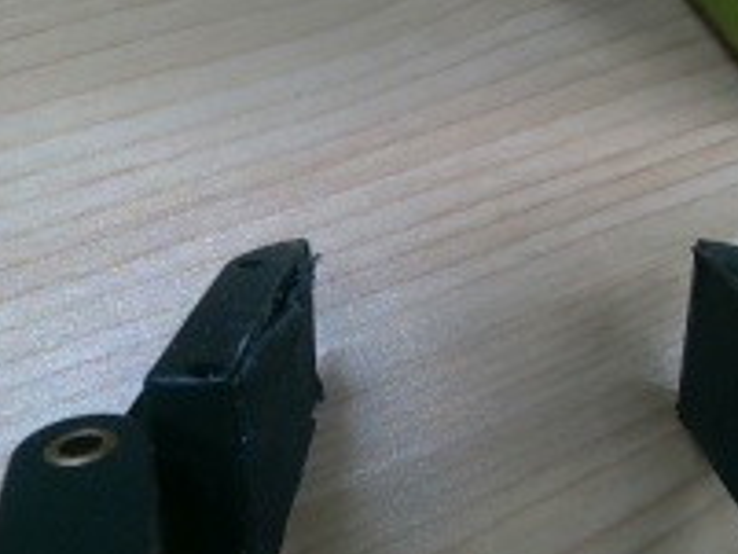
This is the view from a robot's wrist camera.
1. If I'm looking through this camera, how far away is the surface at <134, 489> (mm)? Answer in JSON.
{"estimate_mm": 62}
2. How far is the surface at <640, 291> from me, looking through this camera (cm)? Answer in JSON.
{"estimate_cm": 11.4}
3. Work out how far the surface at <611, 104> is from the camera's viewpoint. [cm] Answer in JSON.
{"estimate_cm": 13.2}
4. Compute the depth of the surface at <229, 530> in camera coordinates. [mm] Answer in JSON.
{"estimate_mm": 72}
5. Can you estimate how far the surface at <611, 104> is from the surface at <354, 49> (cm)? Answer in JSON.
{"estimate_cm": 4.6}
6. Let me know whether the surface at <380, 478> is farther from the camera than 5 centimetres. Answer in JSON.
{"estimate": true}
